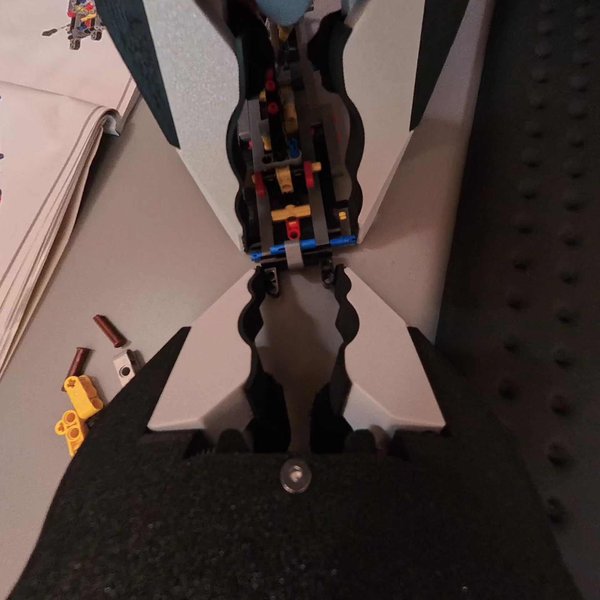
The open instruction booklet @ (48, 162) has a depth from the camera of 16.3 cm.
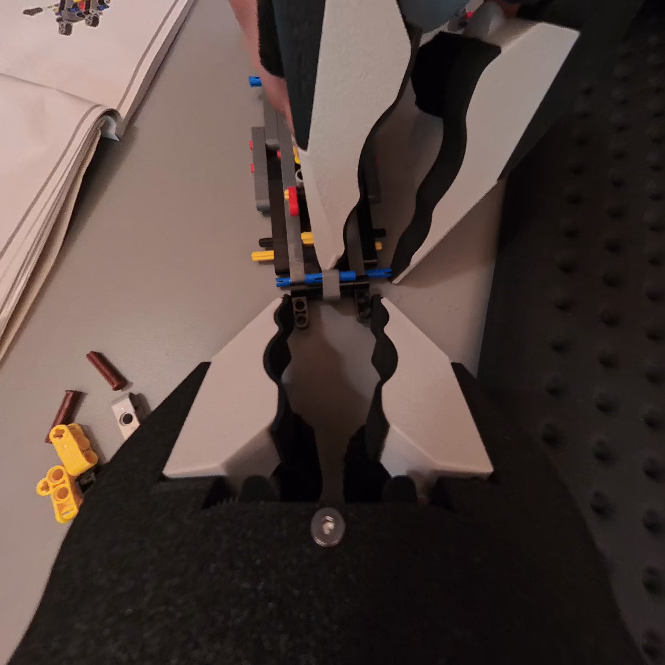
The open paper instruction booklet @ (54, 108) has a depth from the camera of 15.6 cm.
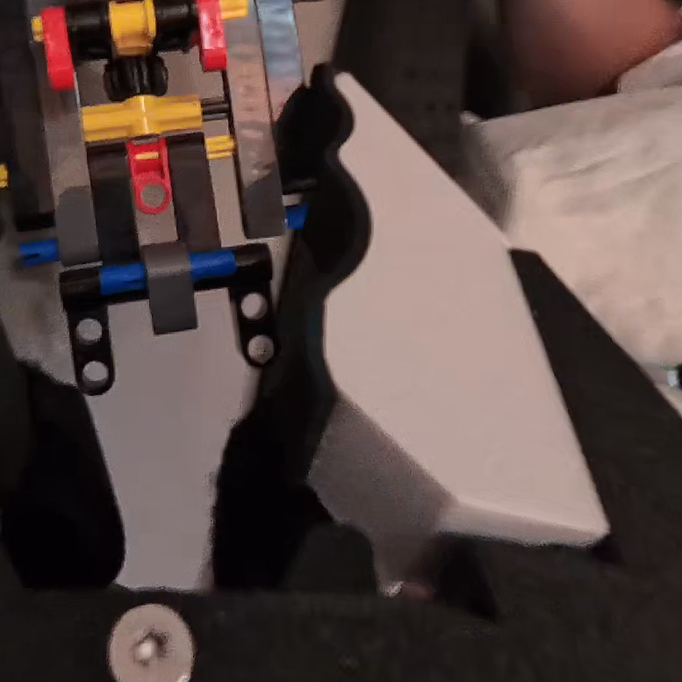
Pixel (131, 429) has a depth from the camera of 17.7 cm.
